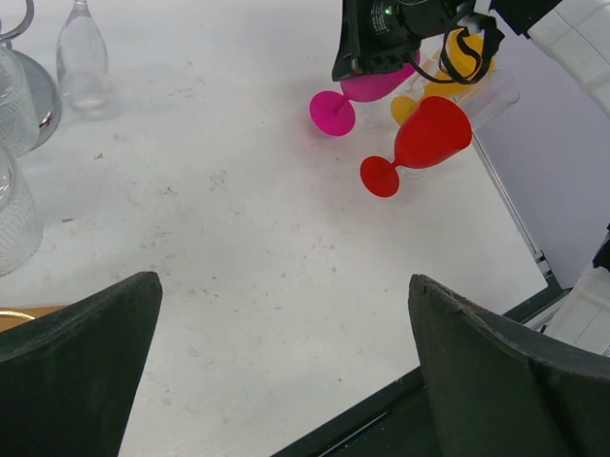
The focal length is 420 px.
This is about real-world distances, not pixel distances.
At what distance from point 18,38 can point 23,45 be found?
0.035 feet

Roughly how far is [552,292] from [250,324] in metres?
0.582

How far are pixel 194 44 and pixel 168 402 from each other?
0.512m

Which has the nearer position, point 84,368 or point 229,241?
point 84,368

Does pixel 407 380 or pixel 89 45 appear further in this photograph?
pixel 407 380

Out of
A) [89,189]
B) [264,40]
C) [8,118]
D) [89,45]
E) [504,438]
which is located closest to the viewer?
[504,438]

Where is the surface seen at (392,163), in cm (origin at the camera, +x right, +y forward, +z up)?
(13.7, 66.2, 10.2)

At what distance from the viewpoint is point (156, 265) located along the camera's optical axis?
1.675 feet

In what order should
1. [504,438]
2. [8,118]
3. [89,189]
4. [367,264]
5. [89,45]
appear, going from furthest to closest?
[367,264]
[89,189]
[89,45]
[8,118]
[504,438]

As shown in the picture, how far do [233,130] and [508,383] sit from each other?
586mm

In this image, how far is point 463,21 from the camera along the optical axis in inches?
14.10

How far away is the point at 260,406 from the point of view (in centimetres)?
50.3

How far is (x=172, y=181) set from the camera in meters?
0.555

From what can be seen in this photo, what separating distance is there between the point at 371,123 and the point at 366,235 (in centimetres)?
21.2

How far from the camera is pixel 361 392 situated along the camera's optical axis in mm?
559

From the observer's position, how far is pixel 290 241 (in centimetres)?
59.4

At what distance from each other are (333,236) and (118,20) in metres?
0.444

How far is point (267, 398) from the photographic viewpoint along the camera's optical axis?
0.509 m

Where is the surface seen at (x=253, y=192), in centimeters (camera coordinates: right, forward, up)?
(-7.4, 59.8, 5.1)

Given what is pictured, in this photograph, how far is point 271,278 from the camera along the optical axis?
564mm

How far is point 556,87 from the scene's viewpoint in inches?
29.39

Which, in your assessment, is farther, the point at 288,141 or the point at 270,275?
the point at 288,141

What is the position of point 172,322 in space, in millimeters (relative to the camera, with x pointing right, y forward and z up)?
(-158, 496, -112)
